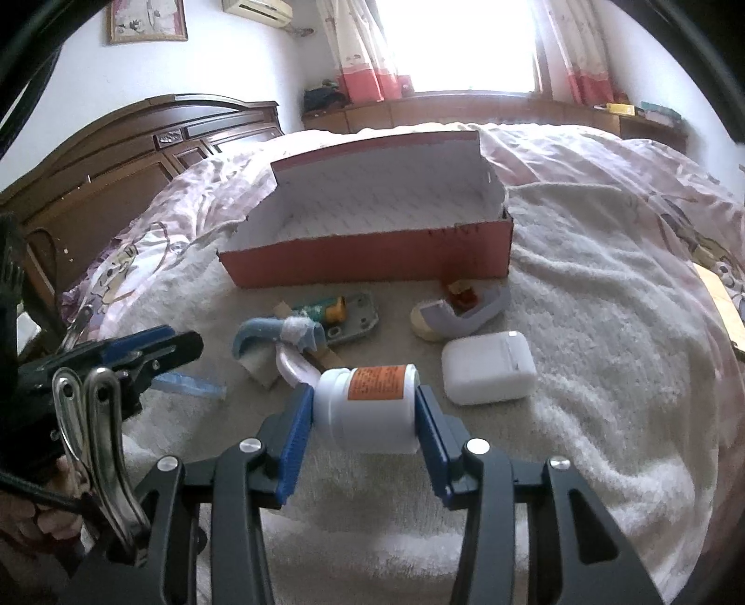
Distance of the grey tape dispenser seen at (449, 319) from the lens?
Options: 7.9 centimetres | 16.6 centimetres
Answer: 16.6 centimetres
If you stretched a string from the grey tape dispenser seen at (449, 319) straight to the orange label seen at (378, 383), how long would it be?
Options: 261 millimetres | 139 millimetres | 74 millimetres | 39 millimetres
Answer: 74 millimetres
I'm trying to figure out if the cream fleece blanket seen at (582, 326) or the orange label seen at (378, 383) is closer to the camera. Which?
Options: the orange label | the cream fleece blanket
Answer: the orange label
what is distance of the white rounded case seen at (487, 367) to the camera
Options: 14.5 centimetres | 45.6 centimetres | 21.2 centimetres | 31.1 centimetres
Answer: 14.5 centimetres
